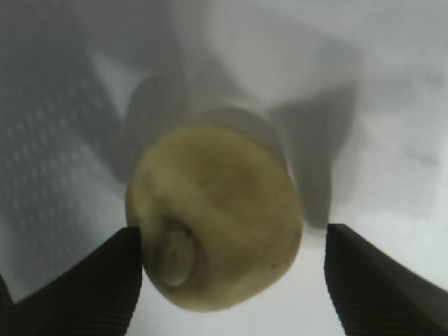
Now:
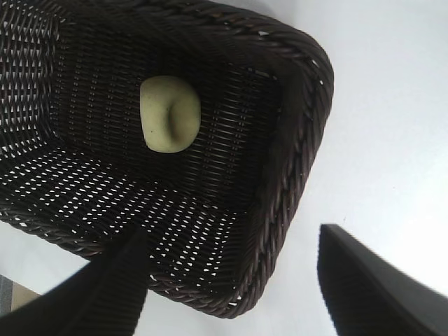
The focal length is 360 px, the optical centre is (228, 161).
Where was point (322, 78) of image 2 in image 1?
out of view
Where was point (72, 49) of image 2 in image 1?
out of view
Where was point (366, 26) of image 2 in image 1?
out of view
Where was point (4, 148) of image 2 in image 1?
out of view
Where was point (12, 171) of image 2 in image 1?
out of view
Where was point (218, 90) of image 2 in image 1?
out of view
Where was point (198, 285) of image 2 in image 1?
out of view
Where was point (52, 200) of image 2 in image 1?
out of view
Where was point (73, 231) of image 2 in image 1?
out of view
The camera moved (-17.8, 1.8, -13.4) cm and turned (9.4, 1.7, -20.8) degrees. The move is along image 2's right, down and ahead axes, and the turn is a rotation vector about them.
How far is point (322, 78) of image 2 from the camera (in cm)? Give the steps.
Match in image 1: out of view, so can't triangulate
Depth by eye ≈ 19.0 cm
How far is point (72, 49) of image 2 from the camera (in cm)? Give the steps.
Match in image 1: out of view, so can't triangulate
Depth by eye ≈ 32.4 cm
